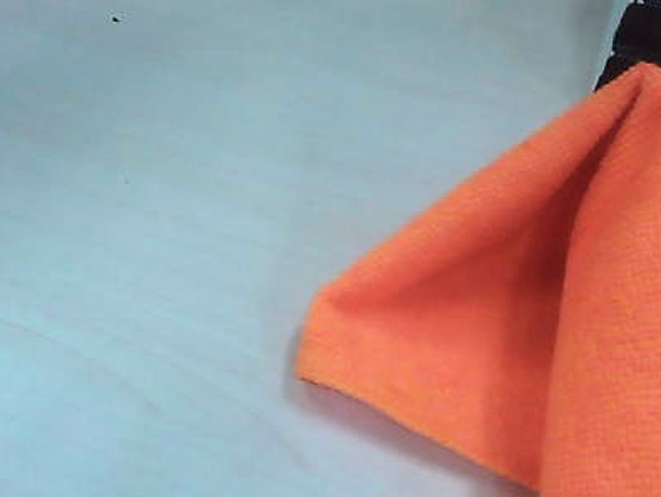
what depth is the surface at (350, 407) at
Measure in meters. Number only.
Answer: 0.230
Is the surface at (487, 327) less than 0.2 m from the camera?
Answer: No
